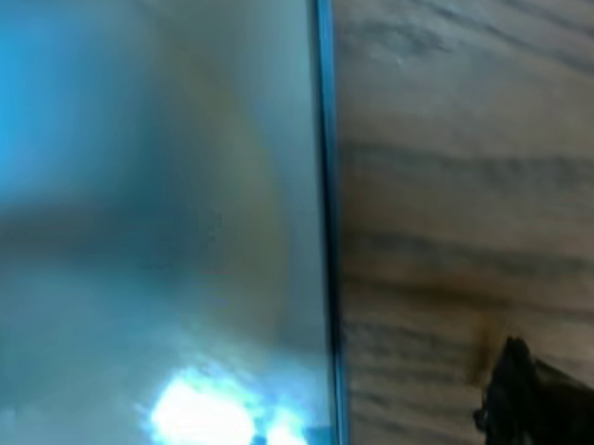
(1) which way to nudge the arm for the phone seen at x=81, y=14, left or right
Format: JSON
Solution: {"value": "left"}
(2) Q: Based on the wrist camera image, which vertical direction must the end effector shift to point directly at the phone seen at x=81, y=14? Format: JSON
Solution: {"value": "up"}
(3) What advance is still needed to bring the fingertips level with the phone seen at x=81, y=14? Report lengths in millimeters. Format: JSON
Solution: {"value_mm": 13}
